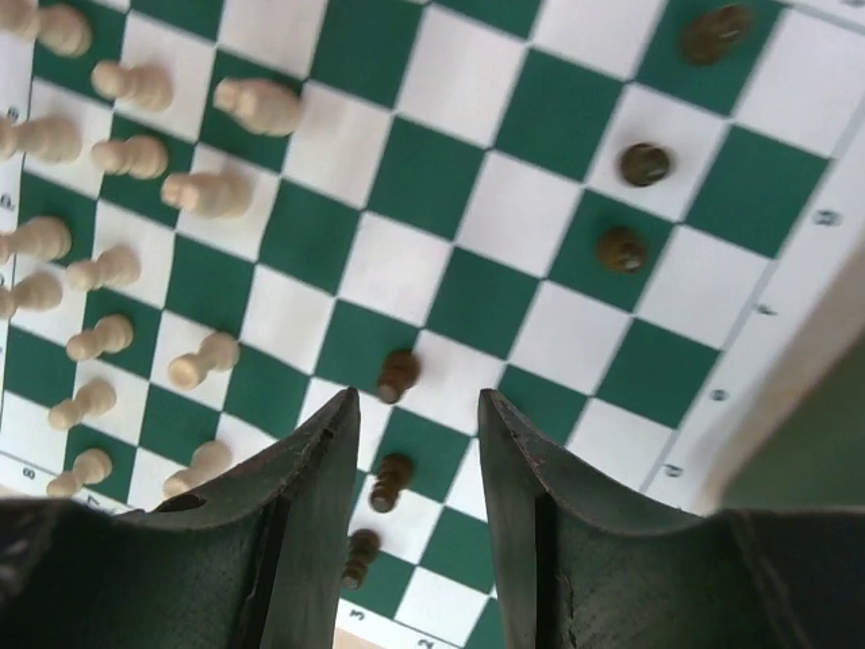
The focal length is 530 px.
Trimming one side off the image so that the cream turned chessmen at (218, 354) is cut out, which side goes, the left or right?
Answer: Left.
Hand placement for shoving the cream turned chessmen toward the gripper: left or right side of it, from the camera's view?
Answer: Left.
